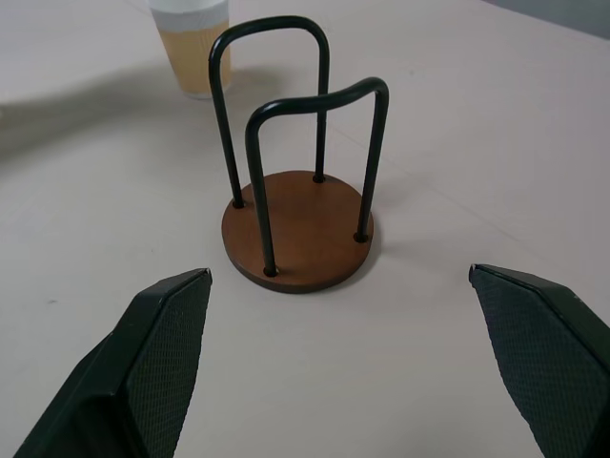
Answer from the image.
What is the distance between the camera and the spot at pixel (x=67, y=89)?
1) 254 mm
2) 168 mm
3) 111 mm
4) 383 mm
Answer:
4
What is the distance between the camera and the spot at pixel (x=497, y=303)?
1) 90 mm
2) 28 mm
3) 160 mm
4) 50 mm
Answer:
1
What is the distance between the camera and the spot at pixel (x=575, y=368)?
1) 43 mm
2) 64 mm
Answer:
2
